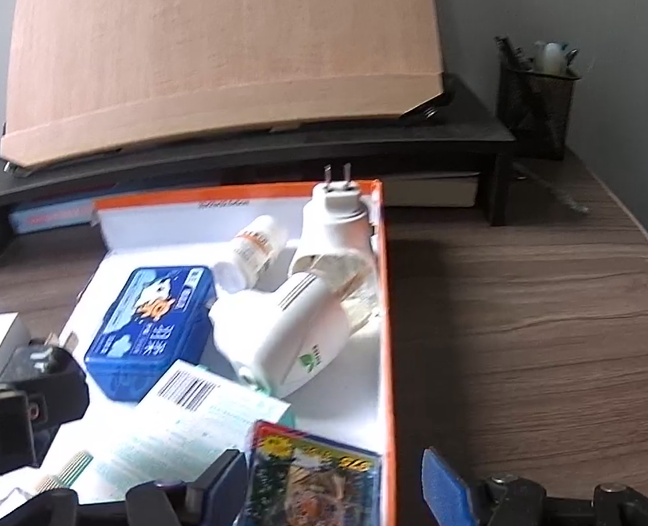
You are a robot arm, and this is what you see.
Prompt: depth of the point at (69,312)
Response: It's 34 cm away.

Prompt: Need the closer of the point at (374,368) and the point at (216,24) to the camera.
Response: The point at (374,368) is closer to the camera.

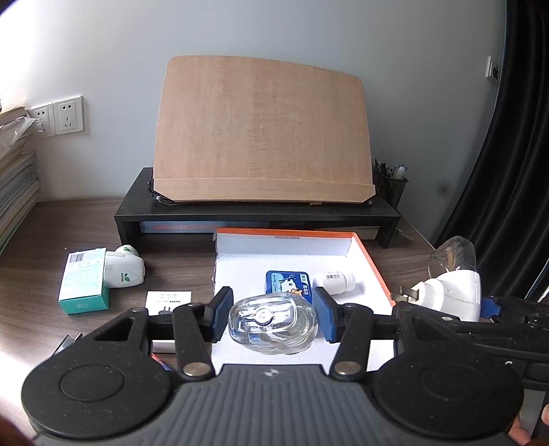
Prompt: depth of the point at (301,243)
Response: It's 41 cm away.

Prompt: Need the closer of the point at (63,301) and the point at (142,138) to the camera.
Response: The point at (63,301) is closer to the camera.

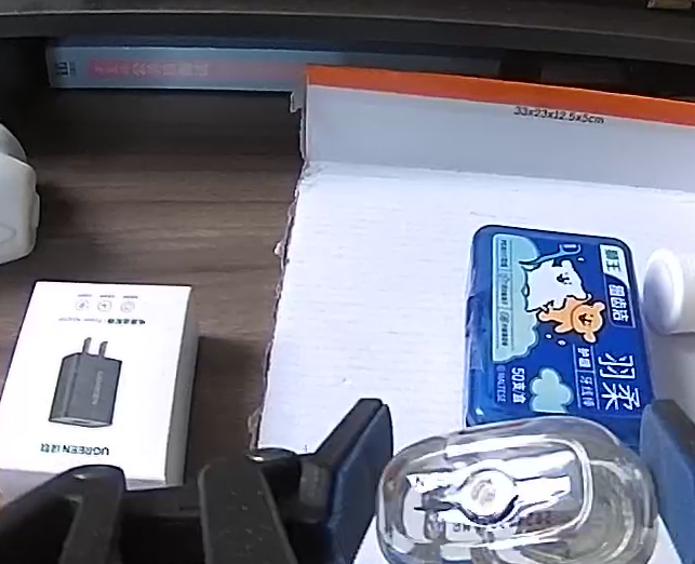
Prompt: depth of the point at (556,11)
Response: It's 32 cm away.

Prompt: Need the closer of the point at (656,209) and the point at (56,423) to the camera.
Response: The point at (56,423) is closer to the camera.

